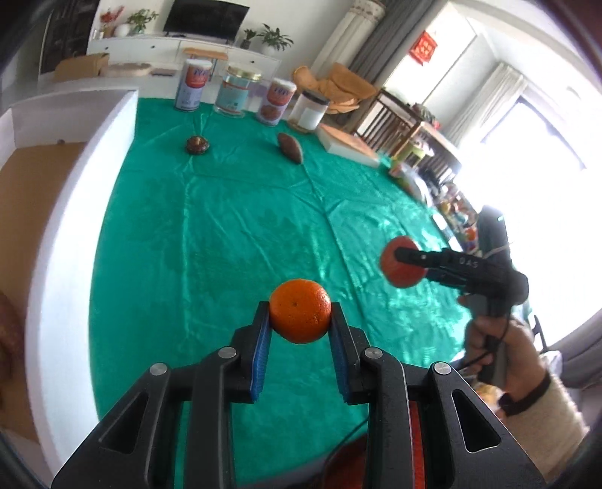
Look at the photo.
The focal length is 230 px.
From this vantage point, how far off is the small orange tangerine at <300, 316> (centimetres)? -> 10.8 cm
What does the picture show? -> A black gripper holds an orange fruit over a table with a green cover, while a person's hand at the right holds another gripper with a reddish-orange round item, and cans and jars stand at the far end.
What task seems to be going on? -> Picking up and moving produce
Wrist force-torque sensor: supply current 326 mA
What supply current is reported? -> The reported supply current is 326 mA.
